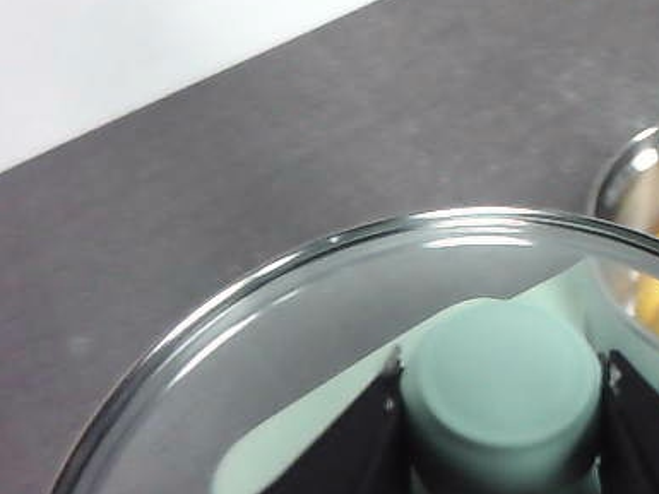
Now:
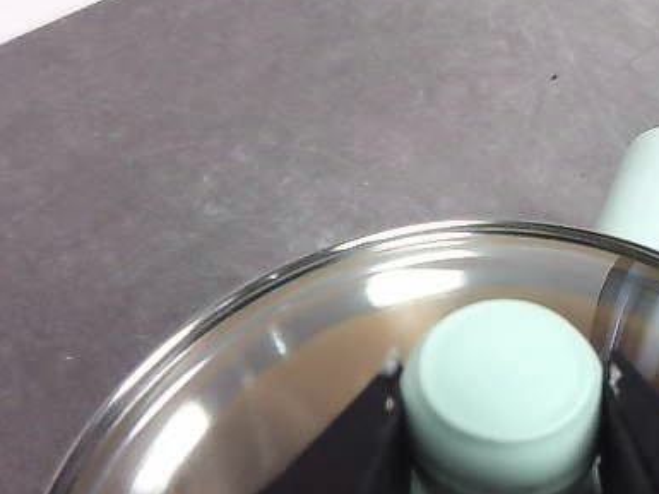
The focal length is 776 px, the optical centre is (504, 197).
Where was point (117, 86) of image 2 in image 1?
[508, 8]
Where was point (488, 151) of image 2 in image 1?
out of view
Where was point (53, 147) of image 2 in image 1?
[474, 45]
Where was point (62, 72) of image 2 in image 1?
out of view
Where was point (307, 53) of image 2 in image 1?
out of view
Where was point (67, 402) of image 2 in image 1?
[497, 189]
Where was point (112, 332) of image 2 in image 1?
[517, 156]
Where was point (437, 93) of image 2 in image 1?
out of view
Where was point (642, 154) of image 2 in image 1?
out of view
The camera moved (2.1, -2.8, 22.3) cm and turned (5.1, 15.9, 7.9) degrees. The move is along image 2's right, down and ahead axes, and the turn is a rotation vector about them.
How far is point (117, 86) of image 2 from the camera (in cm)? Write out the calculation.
In image 1: (508, 8)
Lens distortion: small
With the camera's turn undone = (508, 8) rotated by (-5.1, -15.9, -7.9) degrees = (267, 90)
Disparity in x = 267 − 117 = 150 px
Pixels from centre = 267 − 504 = -237 px
Depth = (focal length × move right − pixels from centre × move ahead) ÷ disparity = (776 × 2.1 − (-237) × 22.3) ÷ 150 = (1629.6 − (-5285.1)) ÷ 150 = 6914.7 ÷ 150 = 46.1 cm
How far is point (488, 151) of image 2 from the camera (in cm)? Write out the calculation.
In image 1: out of view, so can't triangulate
Depth ≈ 43.5 cm
